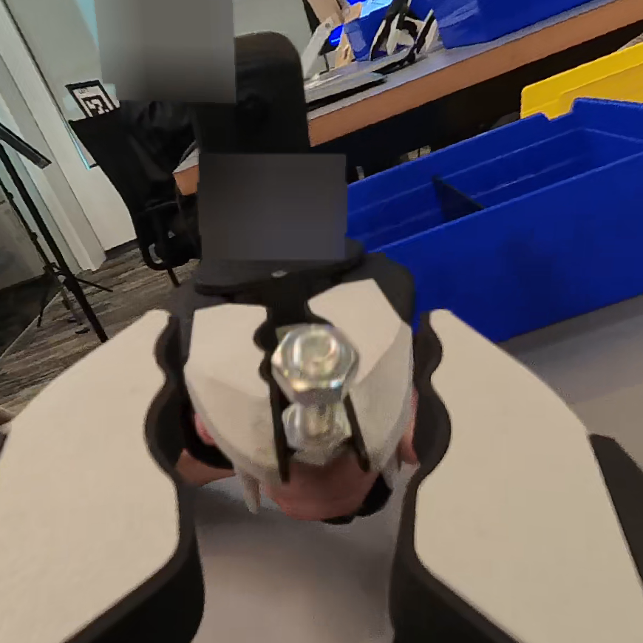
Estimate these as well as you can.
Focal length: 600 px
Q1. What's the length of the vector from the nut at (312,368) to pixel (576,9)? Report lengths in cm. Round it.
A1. Approx. 88 centimetres

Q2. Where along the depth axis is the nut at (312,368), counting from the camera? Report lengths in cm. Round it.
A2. Approx. 12 centimetres

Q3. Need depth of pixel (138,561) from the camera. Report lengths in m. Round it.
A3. Approx. 0.07 metres

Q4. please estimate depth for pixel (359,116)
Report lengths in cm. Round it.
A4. Approx. 76 centimetres

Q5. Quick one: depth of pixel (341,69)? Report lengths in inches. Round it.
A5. Approx. 62 inches

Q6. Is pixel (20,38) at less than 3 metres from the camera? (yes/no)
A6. No

